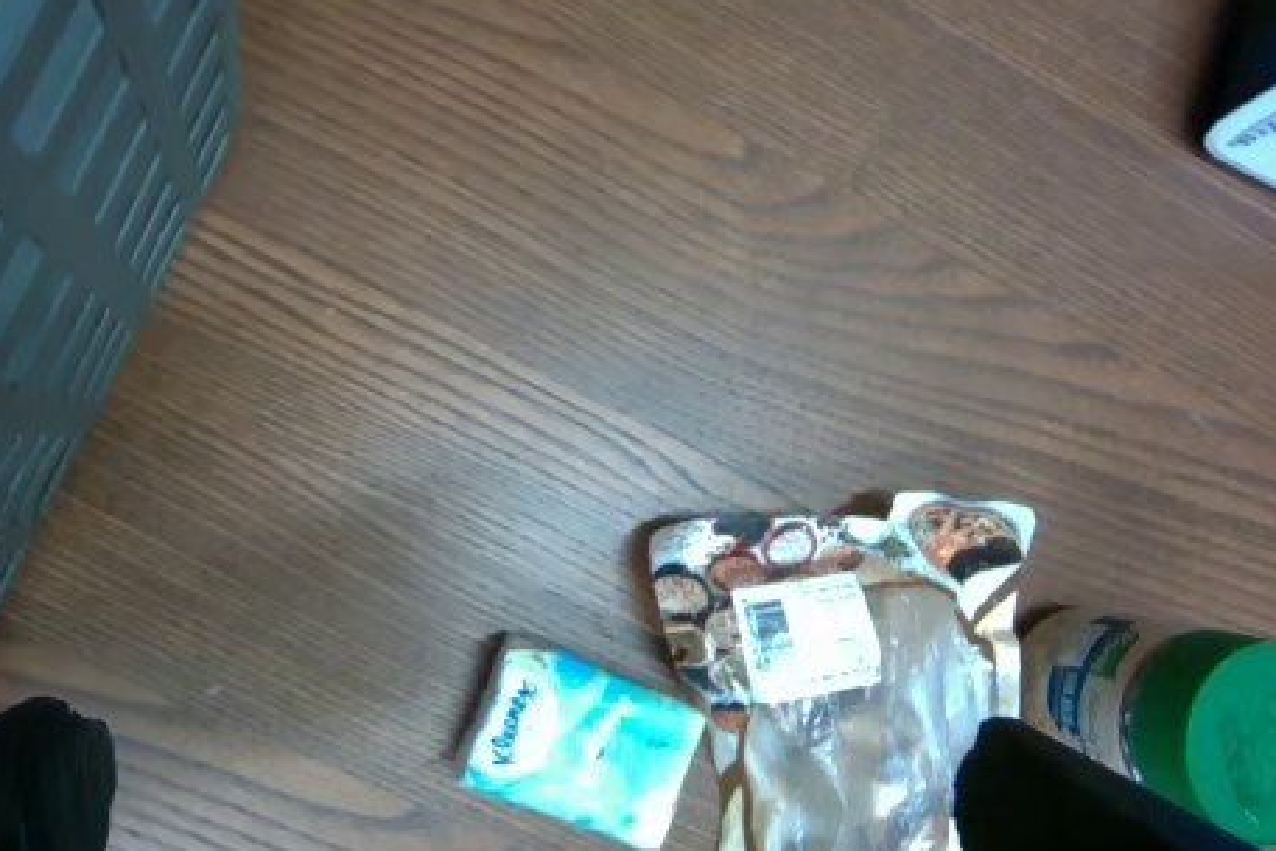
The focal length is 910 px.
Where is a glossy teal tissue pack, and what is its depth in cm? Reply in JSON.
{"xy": [580, 740], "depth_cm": 30.9}
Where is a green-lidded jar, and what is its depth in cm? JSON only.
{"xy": [1207, 709], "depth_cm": 28.8}
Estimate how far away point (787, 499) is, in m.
0.36
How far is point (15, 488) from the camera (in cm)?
25.8
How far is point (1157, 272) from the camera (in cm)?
39.5
